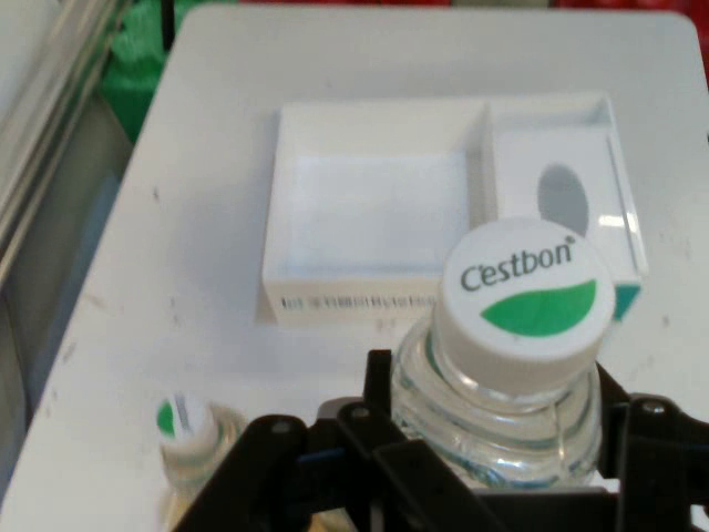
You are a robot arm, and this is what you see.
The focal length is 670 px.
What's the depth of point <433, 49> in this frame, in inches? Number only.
30.3

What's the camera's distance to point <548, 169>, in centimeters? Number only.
57.9

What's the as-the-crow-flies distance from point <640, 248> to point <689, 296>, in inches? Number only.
3.6

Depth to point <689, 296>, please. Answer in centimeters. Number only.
58.7

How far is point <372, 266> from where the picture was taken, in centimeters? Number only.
62.4

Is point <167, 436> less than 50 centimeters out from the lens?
yes

